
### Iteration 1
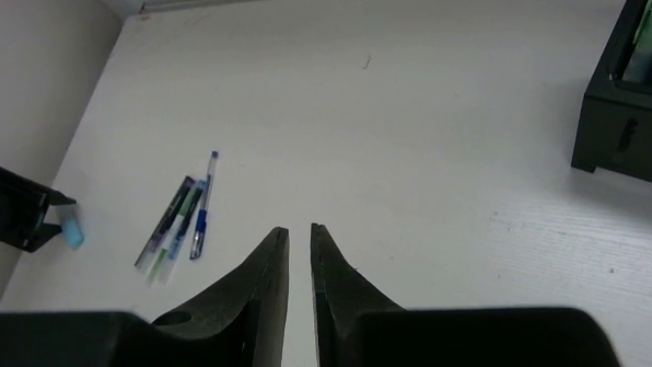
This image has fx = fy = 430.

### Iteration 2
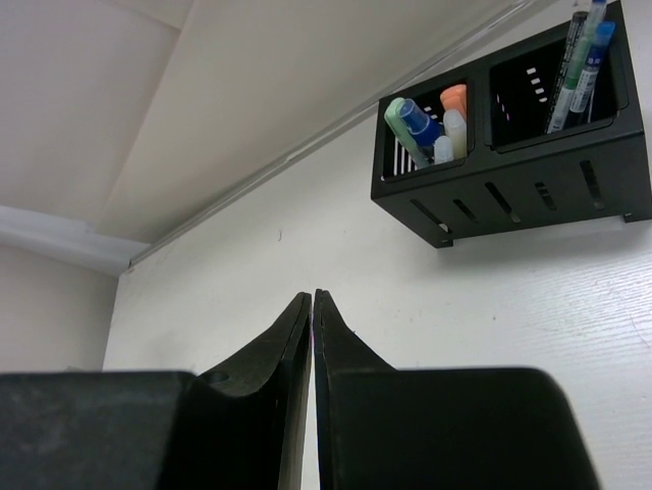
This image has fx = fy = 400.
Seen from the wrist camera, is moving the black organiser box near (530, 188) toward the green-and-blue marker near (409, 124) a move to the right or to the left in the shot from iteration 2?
Left.
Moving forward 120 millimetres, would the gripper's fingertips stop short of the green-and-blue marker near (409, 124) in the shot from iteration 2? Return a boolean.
True
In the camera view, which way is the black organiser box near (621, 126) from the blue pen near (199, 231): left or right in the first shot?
Right.
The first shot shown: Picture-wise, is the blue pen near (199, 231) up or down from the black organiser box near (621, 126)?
Down.
